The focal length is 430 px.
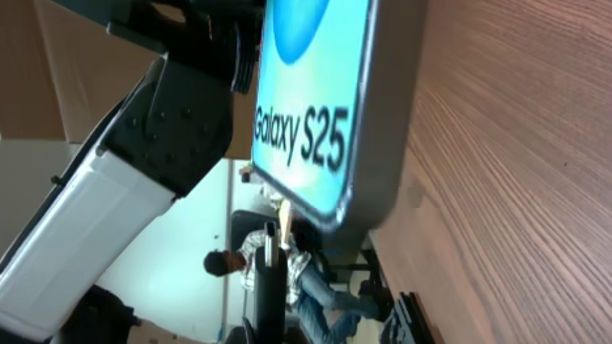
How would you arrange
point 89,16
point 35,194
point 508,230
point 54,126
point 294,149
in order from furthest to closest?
1. point 35,194
2. point 54,126
3. point 508,230
4. point 89,16
5. point 294,149

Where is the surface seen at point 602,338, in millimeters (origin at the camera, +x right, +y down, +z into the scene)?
(198, 112, 295)

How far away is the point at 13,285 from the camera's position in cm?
27.1

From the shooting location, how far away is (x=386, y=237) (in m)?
0.675

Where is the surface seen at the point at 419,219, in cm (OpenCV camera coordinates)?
(14.7, 6.3, 57.0)

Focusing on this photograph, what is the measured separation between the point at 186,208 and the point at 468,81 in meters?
2.689

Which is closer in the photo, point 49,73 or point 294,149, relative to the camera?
point 294,149

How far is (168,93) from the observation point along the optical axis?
0.214 m

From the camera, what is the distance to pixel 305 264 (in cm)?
260.8

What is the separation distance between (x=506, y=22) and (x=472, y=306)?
277 mm

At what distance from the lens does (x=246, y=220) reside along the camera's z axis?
2660mm

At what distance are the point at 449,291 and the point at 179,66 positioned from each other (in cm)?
40.1

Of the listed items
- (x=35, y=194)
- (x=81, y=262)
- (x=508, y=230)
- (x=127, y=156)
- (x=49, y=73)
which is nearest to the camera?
(x=127, y=156)

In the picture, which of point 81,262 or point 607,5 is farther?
point 607,5

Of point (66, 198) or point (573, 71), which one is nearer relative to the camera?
point (66, 198)

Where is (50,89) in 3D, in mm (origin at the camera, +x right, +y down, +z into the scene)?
(-500, -162, 793)

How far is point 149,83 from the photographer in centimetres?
21.7

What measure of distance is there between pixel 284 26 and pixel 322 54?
28 millimetres

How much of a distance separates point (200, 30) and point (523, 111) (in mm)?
289

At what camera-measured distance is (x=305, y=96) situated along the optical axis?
75mm

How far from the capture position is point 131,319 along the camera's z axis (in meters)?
0.372

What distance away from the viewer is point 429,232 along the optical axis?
0.540m

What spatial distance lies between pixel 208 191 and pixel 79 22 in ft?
7.211
